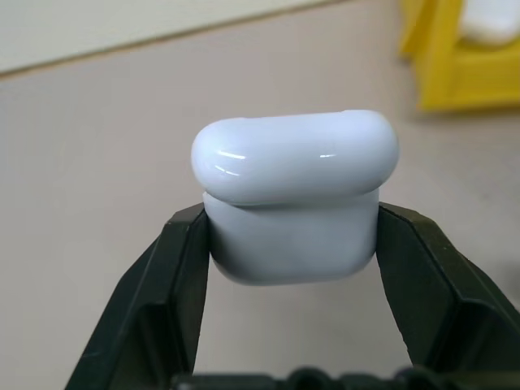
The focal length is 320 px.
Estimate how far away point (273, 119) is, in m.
0.08
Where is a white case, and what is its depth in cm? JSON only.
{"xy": [294, 195], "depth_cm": 7.7}
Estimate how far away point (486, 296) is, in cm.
6.1
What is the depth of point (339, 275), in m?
0.09
